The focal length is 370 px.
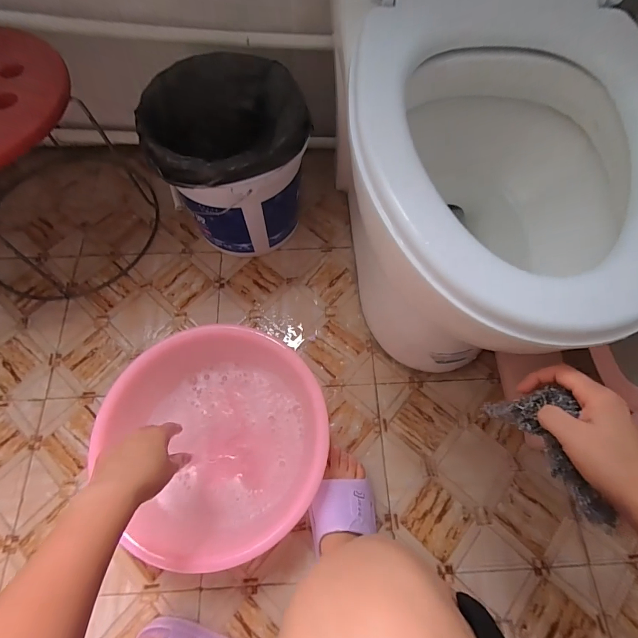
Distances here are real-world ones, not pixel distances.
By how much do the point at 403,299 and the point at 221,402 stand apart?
14.12 inches

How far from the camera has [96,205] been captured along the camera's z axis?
0.797 metres

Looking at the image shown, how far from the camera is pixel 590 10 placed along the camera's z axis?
0.440 m

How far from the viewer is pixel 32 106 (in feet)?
1.768

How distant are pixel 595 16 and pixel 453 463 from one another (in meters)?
0.644

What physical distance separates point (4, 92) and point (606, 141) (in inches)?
30.98

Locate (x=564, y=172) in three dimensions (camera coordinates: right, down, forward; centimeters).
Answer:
(31.4, -18.7, 47.2)

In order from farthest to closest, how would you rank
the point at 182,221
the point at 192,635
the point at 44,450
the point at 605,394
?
the point at 182,221
the point at 44,450
the point at 192,635
the point at 605,394

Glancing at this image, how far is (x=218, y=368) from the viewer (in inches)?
26.44

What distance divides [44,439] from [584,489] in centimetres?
76.9

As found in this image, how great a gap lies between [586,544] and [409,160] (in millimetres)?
646

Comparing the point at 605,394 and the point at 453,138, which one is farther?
the point at 453,138

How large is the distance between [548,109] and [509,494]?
0.574 metres

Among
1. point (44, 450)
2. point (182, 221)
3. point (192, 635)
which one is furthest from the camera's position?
point (182, 221)

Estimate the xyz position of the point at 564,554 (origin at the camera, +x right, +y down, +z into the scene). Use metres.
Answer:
(0.383, 0.369, 0.577)

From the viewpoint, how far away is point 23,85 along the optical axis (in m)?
0.530

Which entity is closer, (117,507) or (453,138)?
(117,507)

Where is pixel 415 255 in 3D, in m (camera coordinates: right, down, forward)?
(0.087, -0.057, 0.333)

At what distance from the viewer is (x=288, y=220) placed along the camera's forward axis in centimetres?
73.8

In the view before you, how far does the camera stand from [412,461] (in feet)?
2.082

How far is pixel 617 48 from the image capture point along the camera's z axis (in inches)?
16.69

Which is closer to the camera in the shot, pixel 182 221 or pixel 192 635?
pixel 192 635

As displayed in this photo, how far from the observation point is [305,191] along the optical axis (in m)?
0.843
